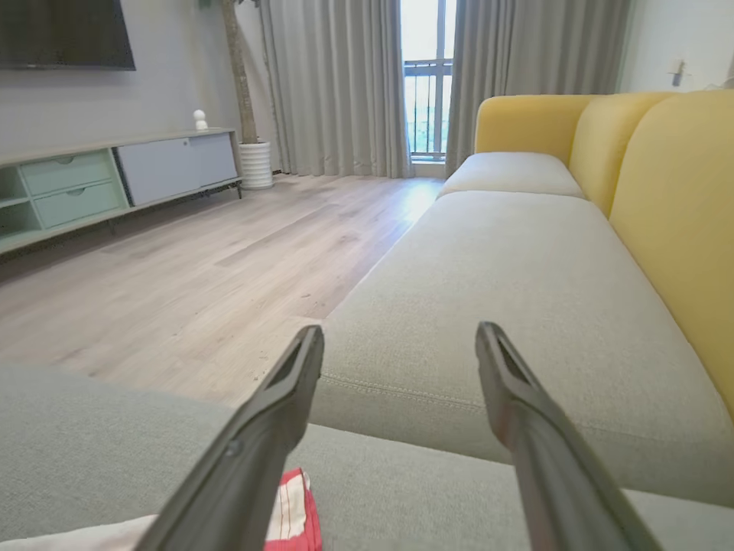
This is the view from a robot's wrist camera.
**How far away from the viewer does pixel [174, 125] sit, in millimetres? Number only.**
2813

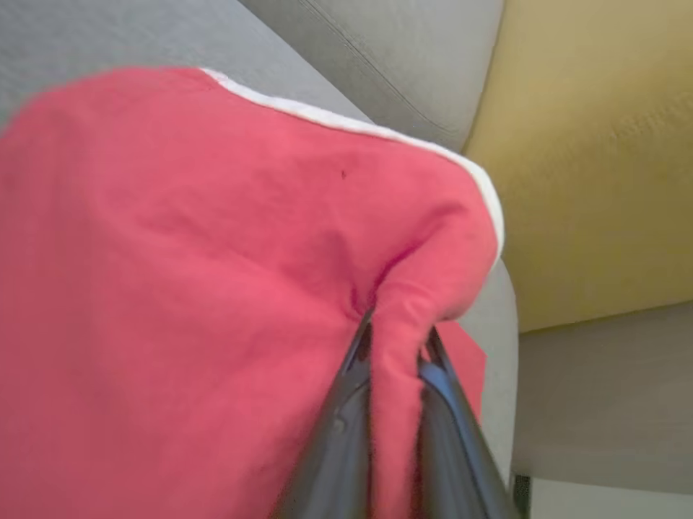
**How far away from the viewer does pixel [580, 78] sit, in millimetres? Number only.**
399

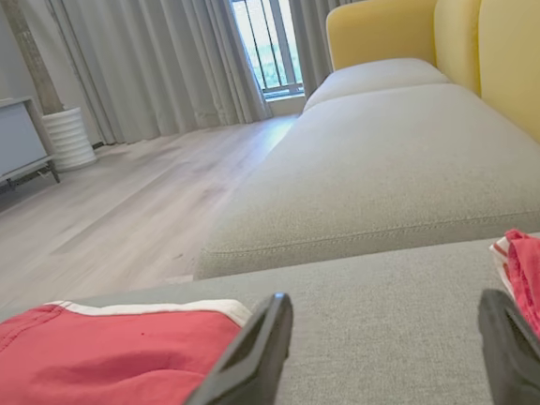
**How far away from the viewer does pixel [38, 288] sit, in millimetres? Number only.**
1607

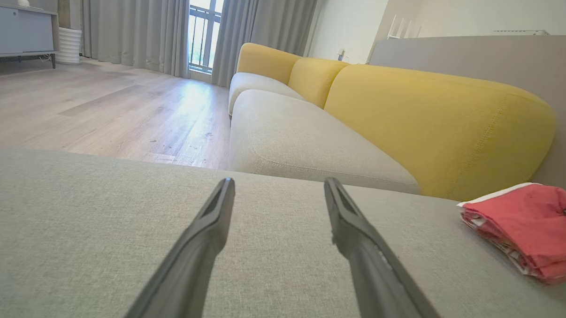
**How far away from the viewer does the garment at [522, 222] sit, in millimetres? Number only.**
342

